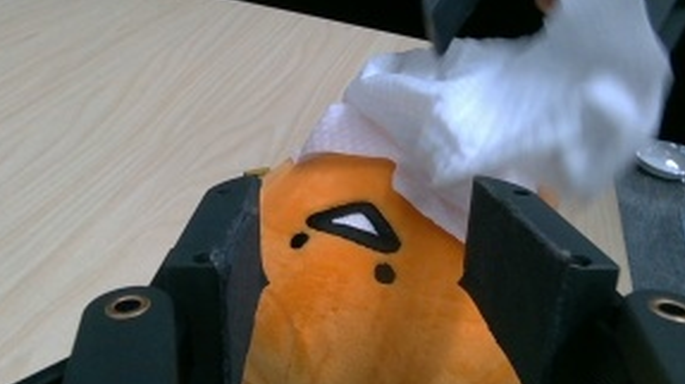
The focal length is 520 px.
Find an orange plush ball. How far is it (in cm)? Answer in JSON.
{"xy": [380, 382], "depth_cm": 14.3}
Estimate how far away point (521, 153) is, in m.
0.150
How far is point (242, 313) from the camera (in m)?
0.083
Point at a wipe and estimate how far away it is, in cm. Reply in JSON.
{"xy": [528, 110], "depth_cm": 15.5}
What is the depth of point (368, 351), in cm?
14.5
